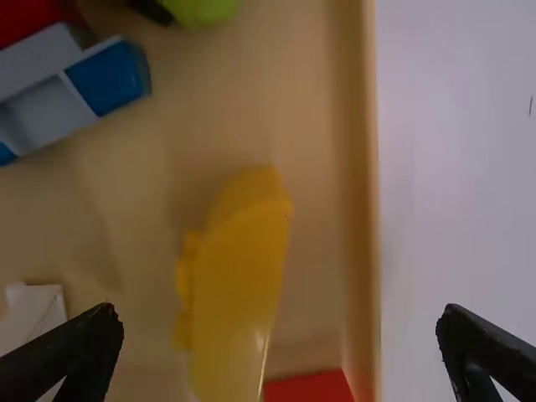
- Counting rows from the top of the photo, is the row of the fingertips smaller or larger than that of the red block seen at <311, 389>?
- The row number is smaller for the fingertips.
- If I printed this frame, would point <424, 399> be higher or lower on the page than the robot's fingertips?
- In the frame, point <424, 399> appears lower than the robot's fingertips.
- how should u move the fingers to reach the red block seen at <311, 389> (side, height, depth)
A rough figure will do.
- The move is 1 cm right, 4 cm down and 1 cm forward.
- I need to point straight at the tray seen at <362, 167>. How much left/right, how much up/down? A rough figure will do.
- Roughly 3 cm right and 4 cm up.
